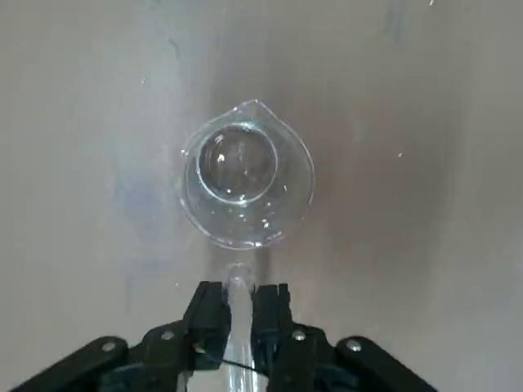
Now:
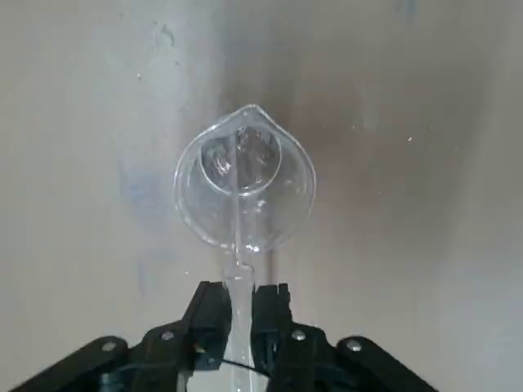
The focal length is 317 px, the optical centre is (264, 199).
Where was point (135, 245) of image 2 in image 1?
[128, 253]
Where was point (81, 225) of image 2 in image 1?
[73, 234]
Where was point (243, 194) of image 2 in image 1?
[236, 199]
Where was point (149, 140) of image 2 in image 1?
[145, 147]
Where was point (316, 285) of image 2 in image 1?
[310, 292]
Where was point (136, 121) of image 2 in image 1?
[133, 128]
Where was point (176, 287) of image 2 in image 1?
[169, 298]
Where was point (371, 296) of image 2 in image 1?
[364, 303]
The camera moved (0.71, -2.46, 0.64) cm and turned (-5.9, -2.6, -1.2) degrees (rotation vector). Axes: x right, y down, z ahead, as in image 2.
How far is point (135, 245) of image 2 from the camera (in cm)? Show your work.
Match in image 1: (128, 253)
Lens distortion: small
Corrected for the turn = (128, 253) rotated by (5.9, 2.6, 1.2) degrees = (145, 217)
Disparity in y = 217 - 245 = -28 px
Pixels from centre = 217 - 199 = 18 px
Depth = (focal length · move down - pixels from centre · move ahead) / disparity = (317 · (-2.46) - 18 · 0.64) / (-28) = (-779.82 - 11.52) / (-28) = -791.34 / (-28) = 28.3 cm
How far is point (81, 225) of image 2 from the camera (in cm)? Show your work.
Match in image 1: (73, 234)
Lens distortion: small
Corrected for the turn = (73, 234) rotated by (5.9, 2.6, 1.2) degrees = (93, 197)
Disparity in y = 197 - 225 = -28 px
Pixels from centre = 197 - 199 = -2 px
Depth = (focal length · move down - pixels from centre · move ahead) / disparity = (317 · (-2.46) - (-2) · 0.64) / (-28) = (-779.82 - (-1.28)) / (-28) = -778.54 / (-28) = 27.8 cm
